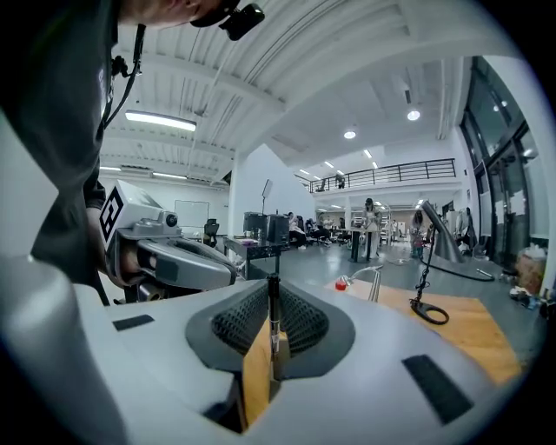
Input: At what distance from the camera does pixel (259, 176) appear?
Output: Approx. 325.3 centimetres.
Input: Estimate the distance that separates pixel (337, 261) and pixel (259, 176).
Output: Approx. 282.0 centimetres.
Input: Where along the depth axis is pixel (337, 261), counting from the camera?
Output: Approx. 281.2 centimetres.
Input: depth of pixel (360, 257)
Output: Approx. 290.5 centimetres.
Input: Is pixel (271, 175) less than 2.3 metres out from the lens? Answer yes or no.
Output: No.
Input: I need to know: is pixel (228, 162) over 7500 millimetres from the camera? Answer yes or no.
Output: No.
